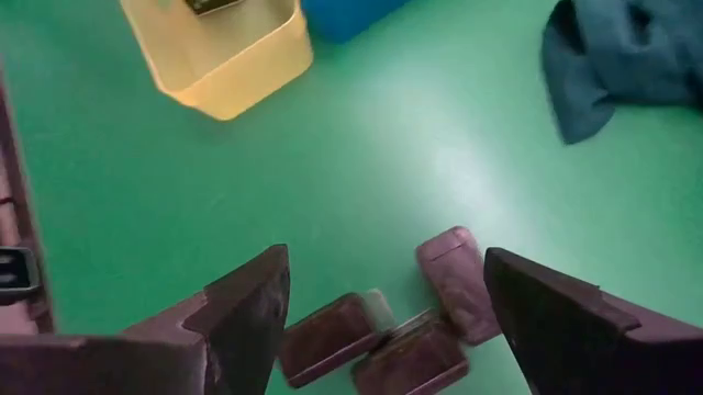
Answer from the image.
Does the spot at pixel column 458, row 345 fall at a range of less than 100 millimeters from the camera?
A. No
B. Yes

A. No

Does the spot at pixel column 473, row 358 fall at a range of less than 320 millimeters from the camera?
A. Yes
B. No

A. Yes

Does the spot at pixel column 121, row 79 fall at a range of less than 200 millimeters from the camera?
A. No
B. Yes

A. No

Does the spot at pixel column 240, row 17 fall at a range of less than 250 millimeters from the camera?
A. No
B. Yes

A. No

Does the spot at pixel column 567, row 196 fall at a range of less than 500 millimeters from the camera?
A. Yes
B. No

A. Yes

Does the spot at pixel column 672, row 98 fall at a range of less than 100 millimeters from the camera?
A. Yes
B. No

B. No

